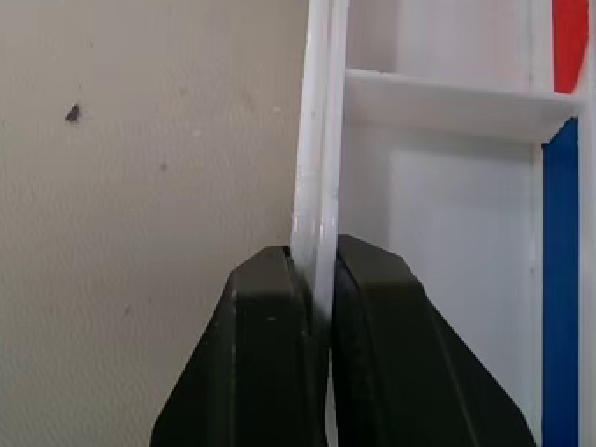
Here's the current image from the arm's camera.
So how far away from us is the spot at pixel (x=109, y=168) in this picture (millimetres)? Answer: About 110 mm
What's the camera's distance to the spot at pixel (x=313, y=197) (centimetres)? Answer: About 9.2 cm
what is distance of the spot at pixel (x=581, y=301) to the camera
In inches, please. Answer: About 4.2 in
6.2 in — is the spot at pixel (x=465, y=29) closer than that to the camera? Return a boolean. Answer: True
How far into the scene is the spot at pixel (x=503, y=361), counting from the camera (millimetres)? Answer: About 105 mm
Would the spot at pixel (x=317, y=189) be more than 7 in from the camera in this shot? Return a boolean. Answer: False
